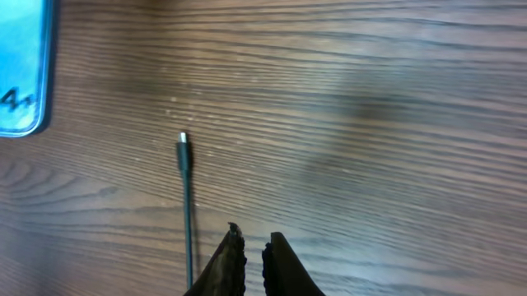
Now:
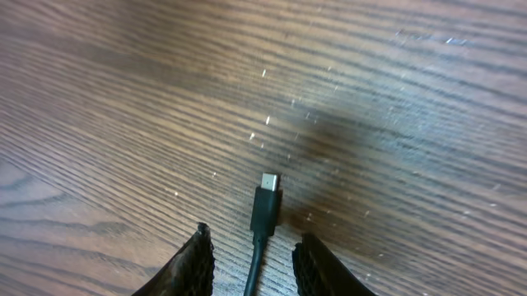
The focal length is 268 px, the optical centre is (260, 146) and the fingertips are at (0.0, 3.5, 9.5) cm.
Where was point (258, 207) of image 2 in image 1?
[178, 154]
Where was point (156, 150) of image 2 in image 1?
[119, 135]
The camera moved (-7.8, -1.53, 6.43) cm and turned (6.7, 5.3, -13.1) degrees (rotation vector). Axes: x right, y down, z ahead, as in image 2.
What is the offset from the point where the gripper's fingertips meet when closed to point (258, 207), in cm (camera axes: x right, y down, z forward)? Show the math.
Match in image 1: (178, 154)
Lens distortion: small
Without the rotation = (178, 154) rotated by (-6.7, -5.3, 13.1) degrees = (146, 164)
Parallax in x = 146 − 258 = -112 px
Pixels from centre = 146 − 260 = -114 px
Depth = (focal length × move right − pixels from centre × move ahead) / parallax = (268 × (-7.8) − (-114) × 6.43) / (-112) = (-2090.4 − (-733.02)) / (-112) = -1357.38 / (-112) = 12.1 cm
Right of the camera = (x − centre x) × depth / focal length = (258 − 260) × 12.1 / 268 = -0.1 cm
Down from the camera = (y − centre y) × depth / focal length = (207 − 146) × 12.1 / 268 = 2.8 cm
From the fingertips = (right, down, depth) − fingertips = (-0.1, 2.8, 12.1) − (0.0, 3.5, 9.5) = (-0.1, -0.7, 2.6) cm
If I closed now, would that point be between the fingertips? no
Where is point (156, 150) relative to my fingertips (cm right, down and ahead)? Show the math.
Match in image 1: (119, 135)
Lens distortion: small
Without the rotation = (119, 135) rotated by (-6.7, -5.3, 13.1) degrees = (90, 130)
Parallax in x = 90 − 156 = -66 px
Pixels from centre = 90 − 260 = -170 px
Depth = (focal length × move right − pixels from centre × move ahead) / parallax = (268 × (-7.8) − (-170) × 6.43) / (-66) = (-2090.4 − (-1093.1)) / (-66) = -997.3 / (-66) = 15.1 cm
Right of the camera = (x − centre x) × depth / focal length = (156 − 260) × 15.1 / 268 = -5.9 cm
Down from the camera = (y − centre y) × depth / focal length = (150 − 146) × 15.1 / 268 = 0.2 cm
From the fingertips = (right, down, depth) − fingertips = (-5.9, 0.2, 15.1) − (0.0, 3.5, 9.5) = (-5.9, -3.3, 5.6) cm
If I closed now, would that point be between the fingertips? no
